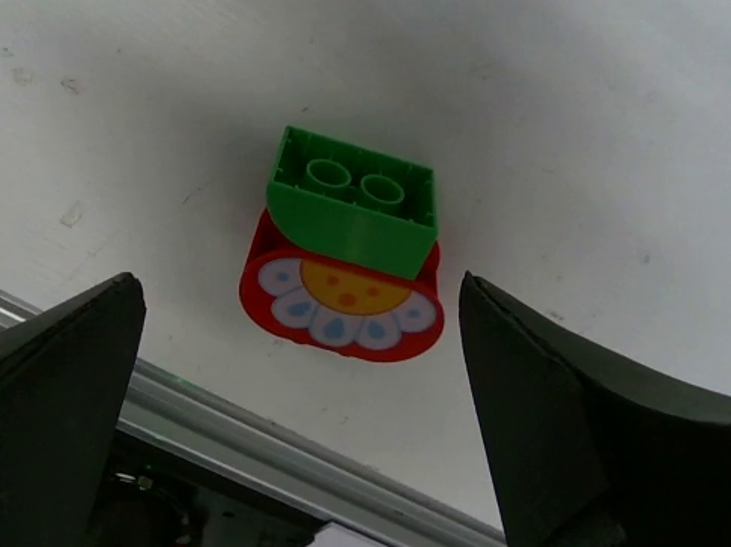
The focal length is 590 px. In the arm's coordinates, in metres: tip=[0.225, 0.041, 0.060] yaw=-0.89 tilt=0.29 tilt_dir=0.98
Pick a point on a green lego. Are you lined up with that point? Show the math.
Green lego: pixel (357, 205)
Where the gripper would land: (307, 249)
Offset right in the picture: about 0.013 m
Offset up in the picture: about 0.015 m
Picture right, in the arm's axes = (cos(yaw), sin(yaw)) = (cos(-0.89), sin(-0.89)) = (0.629, -0.777)
Picture up, in the arm's axes = (-sin(yaw), cos(yaw)) = (0.777, 0.629)
Move = offset right * picture right + offset up * picture up = 0.013 * (0.629, -0.777) + 0.015 * (0.777, 0.629) = (0.020, -0.001) m
Goal = tip + move = (0.225, 0.041) + (0.020, -0.001) = (0.245, 0.040) m
Distance to move = sqrt(0.020^2 + (-0.001)^2) = 0.02002 m
Lined up (within 0.02 m)? 0.02002 >= 0.02, so no
